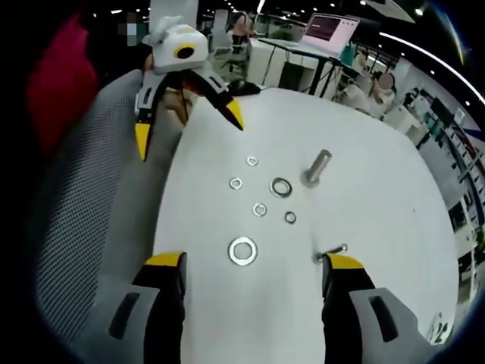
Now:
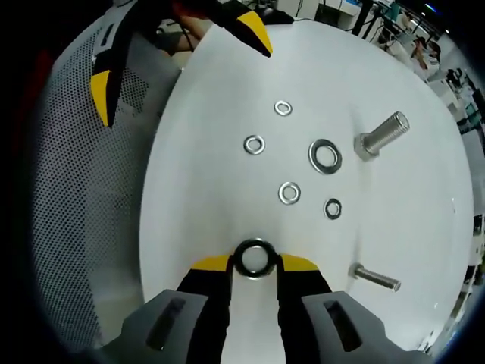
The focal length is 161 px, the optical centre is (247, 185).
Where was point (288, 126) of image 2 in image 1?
[256, 172]
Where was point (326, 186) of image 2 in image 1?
[283, 205]
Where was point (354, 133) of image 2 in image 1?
[300, 170]
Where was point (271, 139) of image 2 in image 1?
[246, 180]
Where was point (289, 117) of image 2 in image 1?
[257, 166]
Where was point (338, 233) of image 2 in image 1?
[297, 233]
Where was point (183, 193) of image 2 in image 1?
[191, 212]
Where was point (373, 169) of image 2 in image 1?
[317, 190]
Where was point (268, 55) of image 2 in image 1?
[241, 129]
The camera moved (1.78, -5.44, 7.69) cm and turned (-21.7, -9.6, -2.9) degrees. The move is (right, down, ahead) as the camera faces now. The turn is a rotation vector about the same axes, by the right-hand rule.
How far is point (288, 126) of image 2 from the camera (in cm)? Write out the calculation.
Same point in image 1: (256, 172)
Lens distortion: too large to triangulate
Depth by eye ≈ 14.9 cm
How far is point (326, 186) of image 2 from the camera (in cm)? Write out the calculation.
Same point in image 1: (283, 205)
Lens distortion: too large to triangulate
Depth by eye ≈ 13.7 cm
